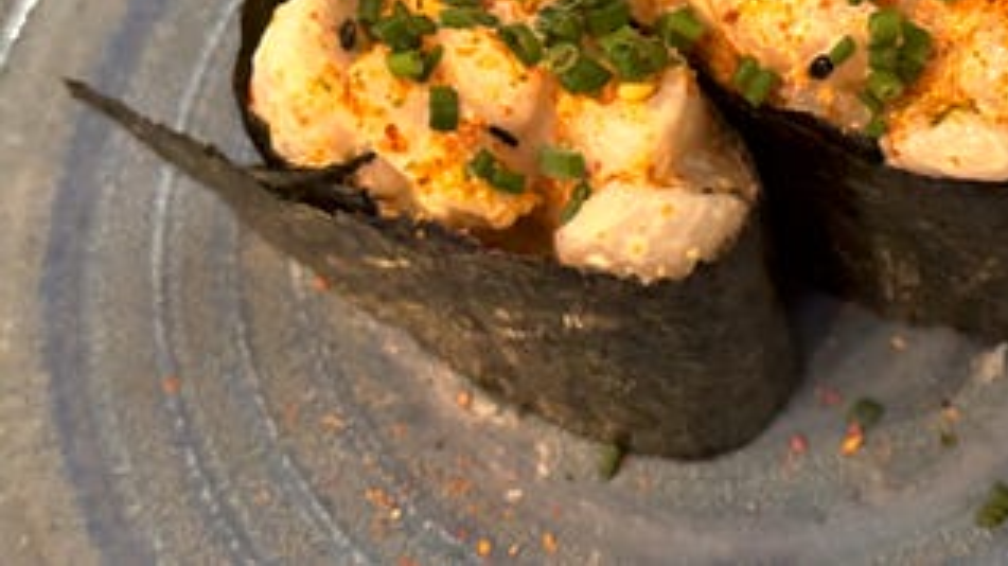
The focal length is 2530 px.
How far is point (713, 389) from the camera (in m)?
0.217
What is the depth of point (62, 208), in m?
0.239
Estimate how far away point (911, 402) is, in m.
0.226
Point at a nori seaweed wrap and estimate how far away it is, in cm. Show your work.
Pixel: (510, 284)
Opposite edges: (71, 87), (777, 411)
Apparent span = sqrt((777 - 71)^2 + (411 - 87)^2) = 777 px
True span: about 6.5 cm
Depth = focal length * true span / apparent span = 2530 * 6.5 / 777 = 21.2 cm
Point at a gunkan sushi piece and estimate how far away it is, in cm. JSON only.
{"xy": [507, 176], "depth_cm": 20.2}
